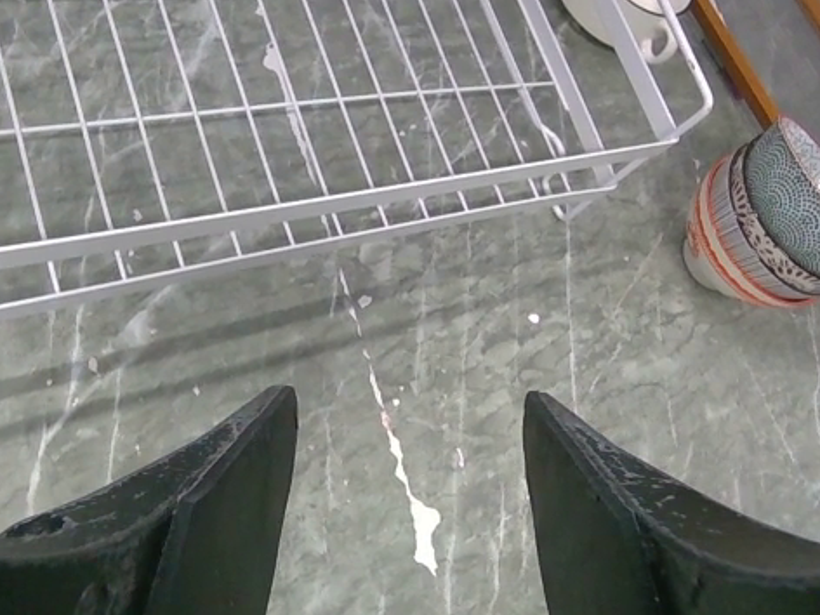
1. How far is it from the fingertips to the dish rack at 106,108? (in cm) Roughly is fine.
~30 centimetres
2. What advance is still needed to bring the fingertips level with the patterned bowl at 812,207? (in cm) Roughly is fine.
~21 centimetres
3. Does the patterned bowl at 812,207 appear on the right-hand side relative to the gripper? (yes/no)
yes
